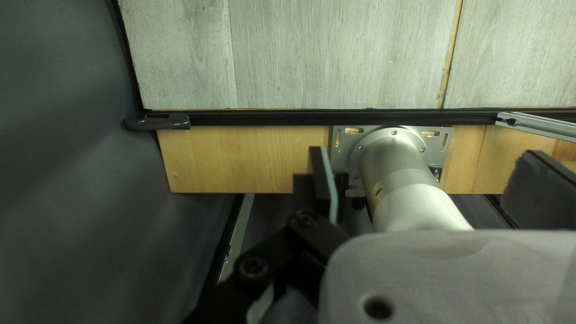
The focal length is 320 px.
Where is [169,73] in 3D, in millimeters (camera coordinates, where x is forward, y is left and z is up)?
(482, 172, 134)

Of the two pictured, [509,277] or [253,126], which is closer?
[509,277]

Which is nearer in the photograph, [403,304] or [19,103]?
[403,304]

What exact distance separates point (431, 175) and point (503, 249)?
330 millimetres

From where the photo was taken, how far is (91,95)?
0.42m

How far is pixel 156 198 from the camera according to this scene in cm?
53.2

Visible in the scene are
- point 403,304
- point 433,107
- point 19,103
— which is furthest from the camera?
point 433,107

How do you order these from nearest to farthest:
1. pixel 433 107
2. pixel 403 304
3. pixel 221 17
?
pixel 403 304 → pixel 221 17 → pixel 433 107

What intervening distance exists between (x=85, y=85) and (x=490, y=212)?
2.560ft

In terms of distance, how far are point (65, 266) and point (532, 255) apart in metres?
0.42

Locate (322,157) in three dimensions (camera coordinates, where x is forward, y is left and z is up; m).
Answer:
(0.133, -0.016, 0.002)

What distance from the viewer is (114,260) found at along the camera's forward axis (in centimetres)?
42.3

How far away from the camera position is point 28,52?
1.105 feet

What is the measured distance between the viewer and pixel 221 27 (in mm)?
450

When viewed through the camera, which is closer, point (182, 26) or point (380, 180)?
point (380, 180)

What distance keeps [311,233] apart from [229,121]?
417 mm

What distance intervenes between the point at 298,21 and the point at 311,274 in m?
0.40

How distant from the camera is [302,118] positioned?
488 millimetres

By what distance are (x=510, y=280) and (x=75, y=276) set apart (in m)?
0.42

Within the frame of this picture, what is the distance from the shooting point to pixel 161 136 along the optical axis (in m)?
0.54

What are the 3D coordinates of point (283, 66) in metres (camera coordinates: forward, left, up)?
(0.469, 0.002, 0.140)

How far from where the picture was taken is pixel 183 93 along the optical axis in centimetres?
49.5

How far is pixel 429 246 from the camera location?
78 millimetres
